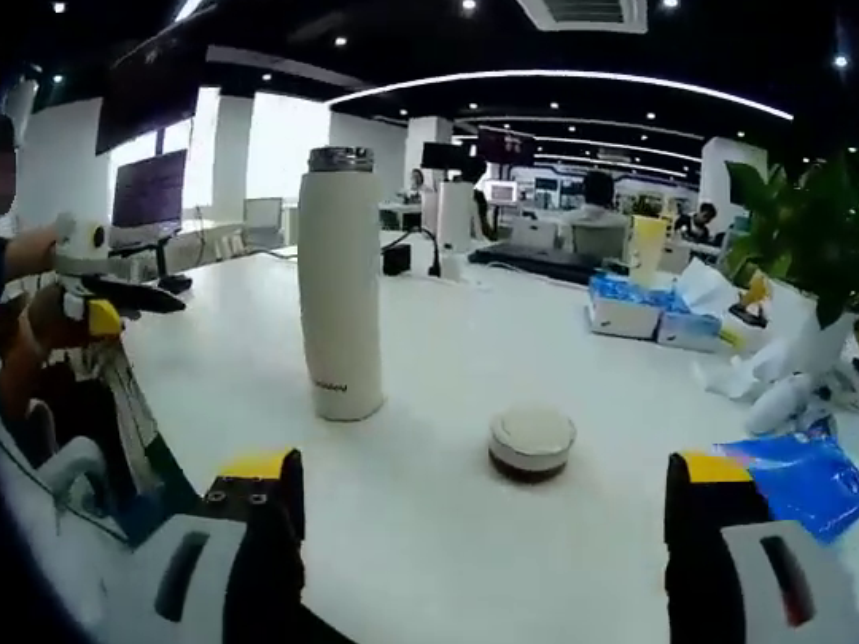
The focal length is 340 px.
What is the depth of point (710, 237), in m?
3.138
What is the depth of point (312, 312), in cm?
22.3
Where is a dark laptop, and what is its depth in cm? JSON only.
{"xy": [567, 267], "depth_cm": 78.3}
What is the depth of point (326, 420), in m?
0.258
